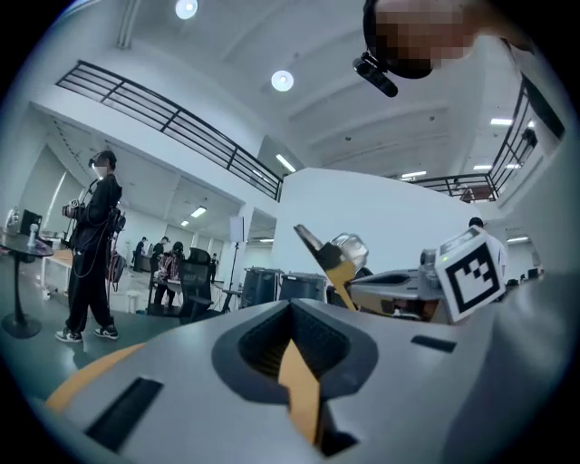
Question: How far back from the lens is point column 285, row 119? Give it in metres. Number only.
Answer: 4.353

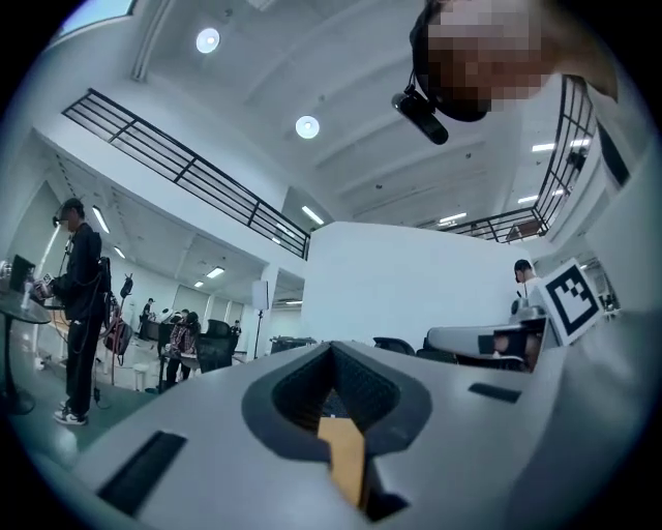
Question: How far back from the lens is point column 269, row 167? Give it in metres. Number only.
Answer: 3.681

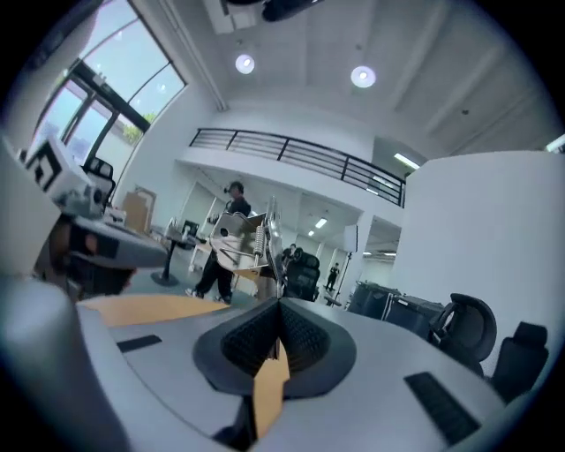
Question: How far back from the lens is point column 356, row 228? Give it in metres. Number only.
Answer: 1.854

